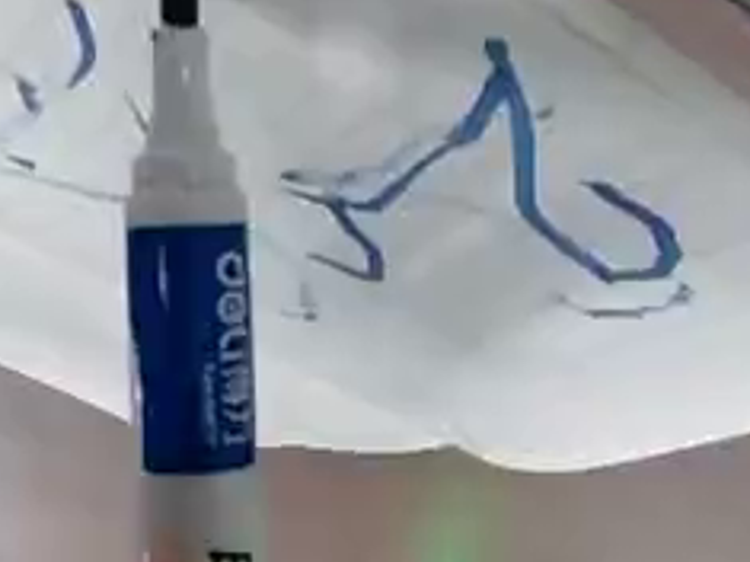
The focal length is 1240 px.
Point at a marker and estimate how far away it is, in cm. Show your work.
Pixel: (186, 212)
Opposite edges: (145, 517), (263, 513)
Apparent span = √((263 − 145)² + (517 − 513)²) = 118 px
Real span ≈ 1.3 cm
Depth = focal length × real span / apparent span = 1240 × 1.3 / 118 = 13.7 cm
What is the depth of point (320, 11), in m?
0.140
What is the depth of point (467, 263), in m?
0.187
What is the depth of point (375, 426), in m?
0.286
